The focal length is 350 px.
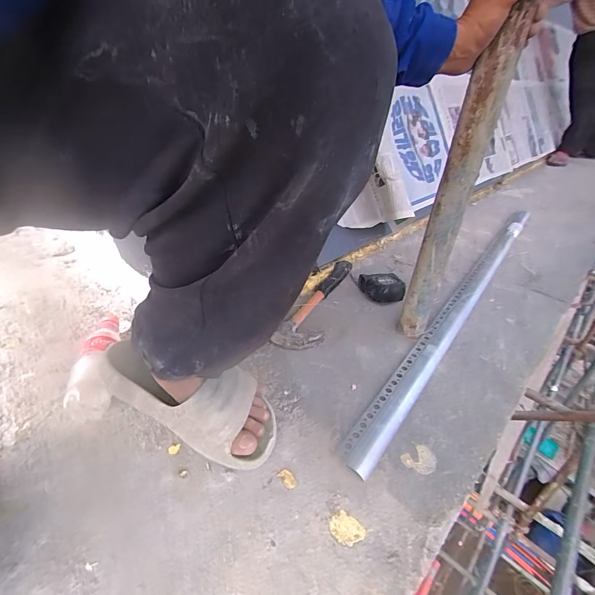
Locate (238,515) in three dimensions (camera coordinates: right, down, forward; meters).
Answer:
(-0.064, 0.240, 0.379)

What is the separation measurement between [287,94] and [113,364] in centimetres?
41.2

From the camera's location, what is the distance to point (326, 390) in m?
0.538

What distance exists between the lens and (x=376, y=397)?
0.523 metres

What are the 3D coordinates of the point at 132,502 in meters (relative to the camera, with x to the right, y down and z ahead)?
(-0.185, 0.231, 0.387)

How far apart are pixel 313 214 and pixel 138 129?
0.087 m

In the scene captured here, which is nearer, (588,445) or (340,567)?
(340,567)

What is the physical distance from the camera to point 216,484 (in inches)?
16.10

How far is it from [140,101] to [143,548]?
1.333 feet

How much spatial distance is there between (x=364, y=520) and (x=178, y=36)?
444mm

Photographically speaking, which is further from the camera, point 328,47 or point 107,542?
point 107,542

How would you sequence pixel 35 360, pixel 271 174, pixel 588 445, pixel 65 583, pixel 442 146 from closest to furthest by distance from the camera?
pixel 271 174 < pixel 65 583 < pixel 35 360 < pixel 442 146 < pixel 588 445

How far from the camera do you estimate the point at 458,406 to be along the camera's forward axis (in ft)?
1.722

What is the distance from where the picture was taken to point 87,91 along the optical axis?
16.8 cm

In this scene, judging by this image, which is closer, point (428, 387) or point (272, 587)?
point (272, 587)

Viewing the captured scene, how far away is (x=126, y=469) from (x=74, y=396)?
0.115 meters

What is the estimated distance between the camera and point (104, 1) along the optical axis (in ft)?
0.491

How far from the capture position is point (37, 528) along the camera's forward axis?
0.360m

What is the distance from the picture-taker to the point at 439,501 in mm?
406

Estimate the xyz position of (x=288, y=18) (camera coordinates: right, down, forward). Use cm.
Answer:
(-0.3, -8.9, 11.1)

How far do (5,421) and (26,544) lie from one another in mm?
183

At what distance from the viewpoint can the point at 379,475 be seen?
43.1 centimetres

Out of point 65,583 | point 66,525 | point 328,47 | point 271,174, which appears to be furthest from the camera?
point 66,525
